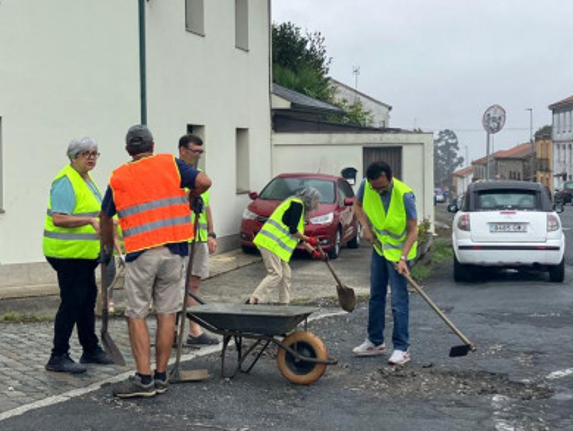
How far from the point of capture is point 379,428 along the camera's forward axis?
21.1ft

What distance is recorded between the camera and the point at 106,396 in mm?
7452

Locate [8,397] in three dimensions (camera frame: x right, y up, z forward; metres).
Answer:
(-1.94, -1.27, 7.41)

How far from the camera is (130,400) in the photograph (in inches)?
286

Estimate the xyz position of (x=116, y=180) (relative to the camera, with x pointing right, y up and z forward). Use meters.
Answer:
(-1.18, 0.25, 7.34)

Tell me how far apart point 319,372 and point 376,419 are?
1157 mm

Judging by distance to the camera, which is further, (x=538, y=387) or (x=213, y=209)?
(x=213, y=209)

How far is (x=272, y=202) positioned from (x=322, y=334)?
8.10 m

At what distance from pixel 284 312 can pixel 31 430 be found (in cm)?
197

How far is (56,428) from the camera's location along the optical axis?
6534 mm

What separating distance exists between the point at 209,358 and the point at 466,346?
2.15m

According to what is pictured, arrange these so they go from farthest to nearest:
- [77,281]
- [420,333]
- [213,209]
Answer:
[213,209] → [420,333] → [77,281]

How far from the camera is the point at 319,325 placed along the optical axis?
1099 cm

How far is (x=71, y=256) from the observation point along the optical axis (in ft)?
26.7

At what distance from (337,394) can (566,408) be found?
156 cm

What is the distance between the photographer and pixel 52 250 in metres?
8.10

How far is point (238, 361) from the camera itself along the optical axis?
8289 millimetres

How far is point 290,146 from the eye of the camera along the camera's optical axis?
21869mm

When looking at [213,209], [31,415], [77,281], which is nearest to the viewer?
[31,415]

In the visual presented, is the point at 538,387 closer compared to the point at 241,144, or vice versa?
the point at 538,387

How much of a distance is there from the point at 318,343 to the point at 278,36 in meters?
33.6

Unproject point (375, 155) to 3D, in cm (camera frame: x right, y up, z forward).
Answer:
(190, 129, 2265)

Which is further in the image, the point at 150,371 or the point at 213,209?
the point at 213,209
